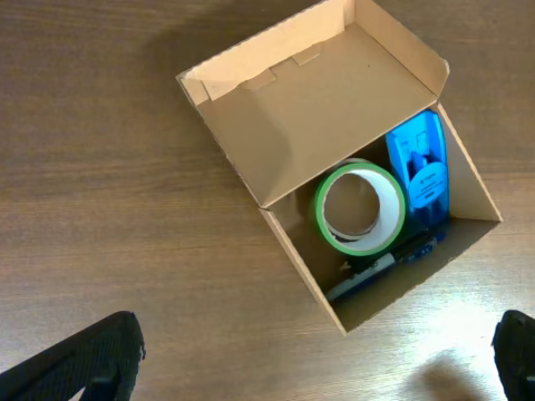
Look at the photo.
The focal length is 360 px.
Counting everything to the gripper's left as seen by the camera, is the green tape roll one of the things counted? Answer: No.
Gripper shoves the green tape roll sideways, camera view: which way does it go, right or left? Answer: Right.
